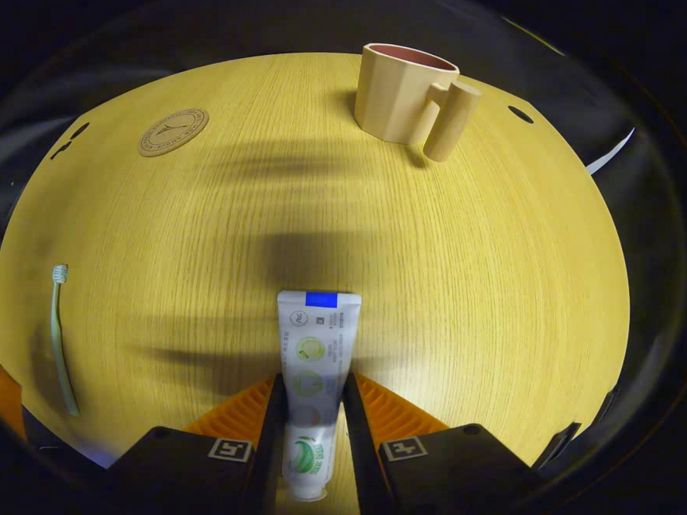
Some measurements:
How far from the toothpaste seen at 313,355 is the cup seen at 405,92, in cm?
Looks like 21.5 centimetres.
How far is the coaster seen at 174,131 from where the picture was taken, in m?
It's about 0.201 metres away.
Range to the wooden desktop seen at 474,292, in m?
It's about 0.169 metres away.
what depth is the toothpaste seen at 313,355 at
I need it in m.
About 0.116 metres.
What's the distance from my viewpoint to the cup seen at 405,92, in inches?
The cup seen at 405,92 sits about 5.9 inches away.
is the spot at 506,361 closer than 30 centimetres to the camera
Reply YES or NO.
YES
